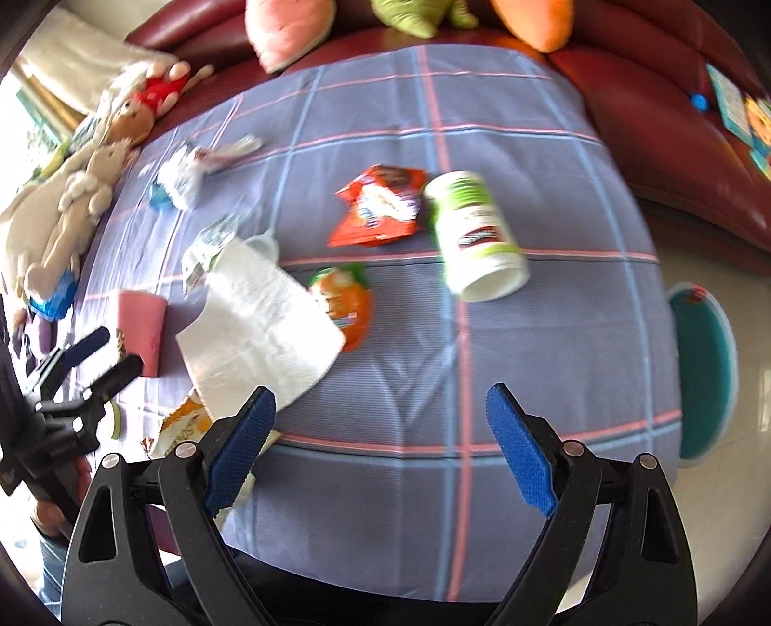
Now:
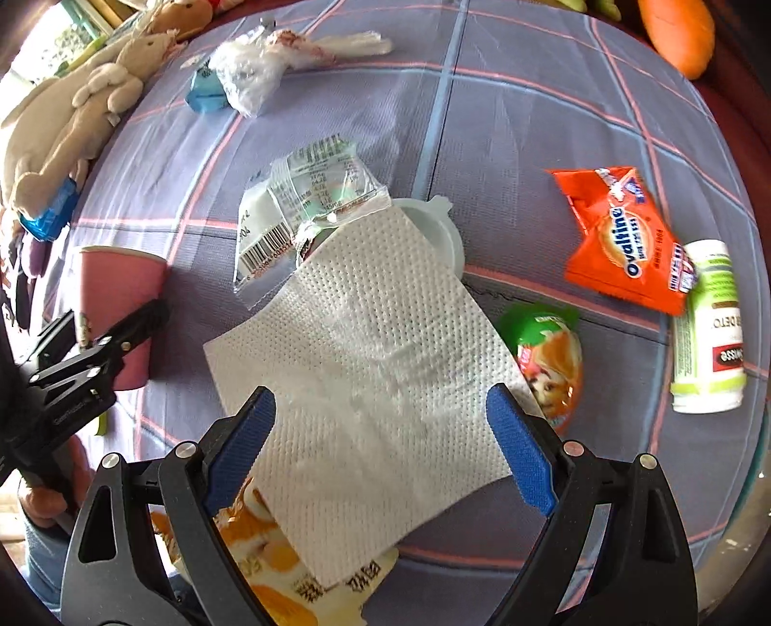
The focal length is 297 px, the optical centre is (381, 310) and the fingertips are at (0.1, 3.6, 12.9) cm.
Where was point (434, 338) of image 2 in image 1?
[269, 295]
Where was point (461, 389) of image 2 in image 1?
[290, 320]
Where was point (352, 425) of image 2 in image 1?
[246, 357]
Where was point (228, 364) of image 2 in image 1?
[189, 342]
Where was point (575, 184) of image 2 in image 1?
[350, 193]
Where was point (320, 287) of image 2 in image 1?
[219, 286]
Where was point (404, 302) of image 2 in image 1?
[251, 282]
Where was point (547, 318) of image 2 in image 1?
[327, 269]
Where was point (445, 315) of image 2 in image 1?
[270, 281]
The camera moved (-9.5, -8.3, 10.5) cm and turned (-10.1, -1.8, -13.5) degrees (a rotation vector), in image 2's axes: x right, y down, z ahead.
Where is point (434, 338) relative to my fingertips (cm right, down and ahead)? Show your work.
In image 1: (269, 295)
Lens distortion: too large to triangulate
Depth ≈ 11.7 cm
Right of the camera = (x - centre x) * depth / focal length = (434 - 381) * 11.7 / 297 = 2.1 cm
Down from the camera = (y - centre y) * depth / focal length = (338 - 310) * 11.7 / 297 = 1.1 cm
From the fingertips = (right, down, depth) - fingertips = (2.1, 1.1, 11.7) - (0.1, 3.6, 12.9) = (2.0, -2.5, -1.2) cm
Would closing now pinch that exact spot? no
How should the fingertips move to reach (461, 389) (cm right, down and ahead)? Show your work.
In image 1: (290, 320)
Lens distortion: small
Without the rotation = (290, 320) rotated by (10.1, 1.8, 13.5) degrees = (305, 247)
Parallax in x = 305 - 461 = -156 px
Pixels from centre = 305 - 381 = -76 px
Depth = (focal length * move right - pixels from centre * move ahead) / parallax = (297 * (-9.5) - (-76) * 10.5) / (-156) = (-2821.5 - (-798)) / (-156) = -2023.5 / (-156) = 13.0 cm
Right of the camera ≈ 3.7 cm
Down from the camera ≈ 3.6 cm
From the fingertips = (right, down, depth) - fingertips = (3.7, 3.6, 13.0) - (0.1, 3.6, 12.9) = (3.6, 0.0, 0.1) cm
Would closing now pinch that exact spot? maybe
